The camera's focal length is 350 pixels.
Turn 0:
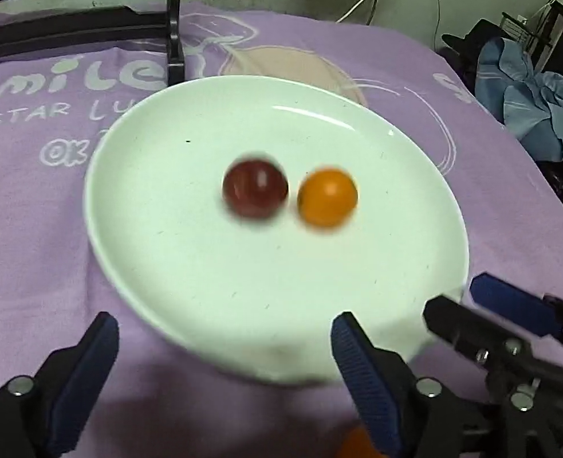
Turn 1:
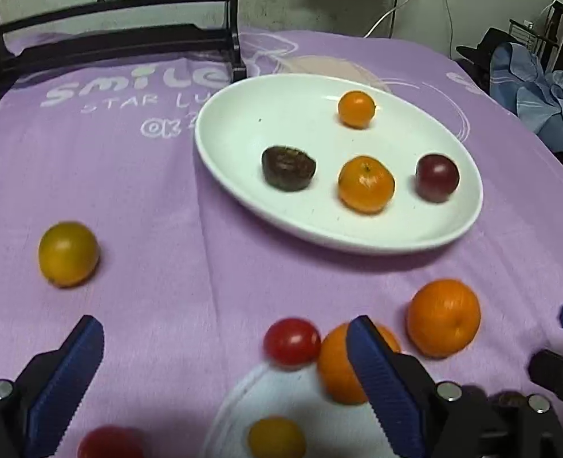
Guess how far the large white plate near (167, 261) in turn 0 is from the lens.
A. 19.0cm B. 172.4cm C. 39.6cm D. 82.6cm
A

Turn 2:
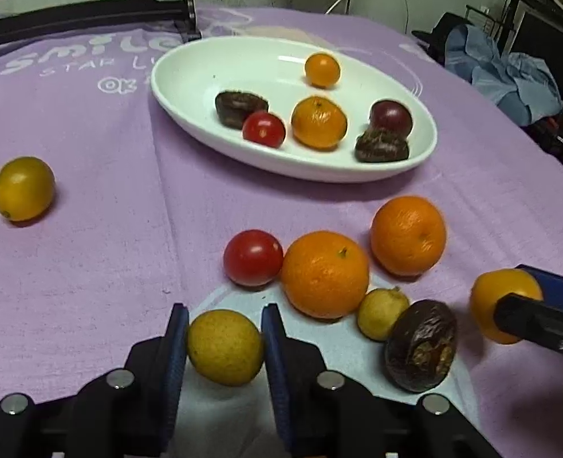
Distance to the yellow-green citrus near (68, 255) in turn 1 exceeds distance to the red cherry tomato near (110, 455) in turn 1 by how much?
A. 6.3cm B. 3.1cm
A

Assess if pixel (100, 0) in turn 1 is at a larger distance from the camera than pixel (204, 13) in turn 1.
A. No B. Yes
A

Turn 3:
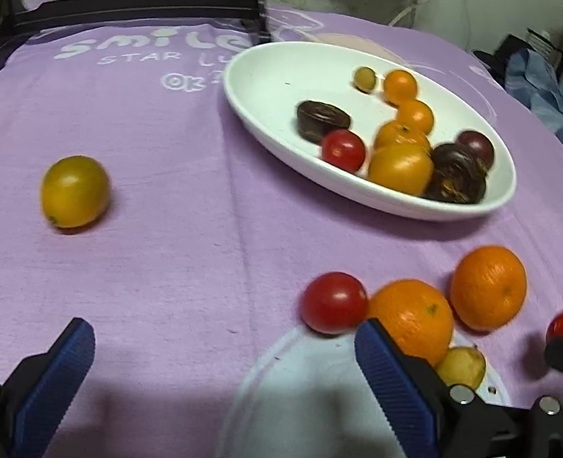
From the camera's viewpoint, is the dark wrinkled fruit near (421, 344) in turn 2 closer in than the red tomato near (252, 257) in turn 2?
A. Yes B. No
A

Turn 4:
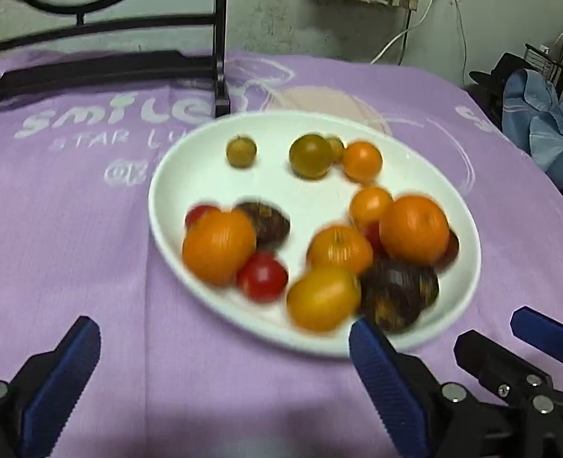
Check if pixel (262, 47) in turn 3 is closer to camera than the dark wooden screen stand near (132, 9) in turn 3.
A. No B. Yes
B

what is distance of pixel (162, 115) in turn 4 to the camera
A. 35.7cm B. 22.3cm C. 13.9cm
A

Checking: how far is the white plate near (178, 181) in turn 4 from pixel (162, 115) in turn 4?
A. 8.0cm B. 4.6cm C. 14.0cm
C

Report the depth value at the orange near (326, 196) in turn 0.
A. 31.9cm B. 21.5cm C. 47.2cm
B

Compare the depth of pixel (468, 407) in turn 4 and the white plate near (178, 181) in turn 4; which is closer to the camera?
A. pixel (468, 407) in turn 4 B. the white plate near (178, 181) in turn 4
A

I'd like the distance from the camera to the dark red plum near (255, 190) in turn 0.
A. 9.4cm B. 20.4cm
B

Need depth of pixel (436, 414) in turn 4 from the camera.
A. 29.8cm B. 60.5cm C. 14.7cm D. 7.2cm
D

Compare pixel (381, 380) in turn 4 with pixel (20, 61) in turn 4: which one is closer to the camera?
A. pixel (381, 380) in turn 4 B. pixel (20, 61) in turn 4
A

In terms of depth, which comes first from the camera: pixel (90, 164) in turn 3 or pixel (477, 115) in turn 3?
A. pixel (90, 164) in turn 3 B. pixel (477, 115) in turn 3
A

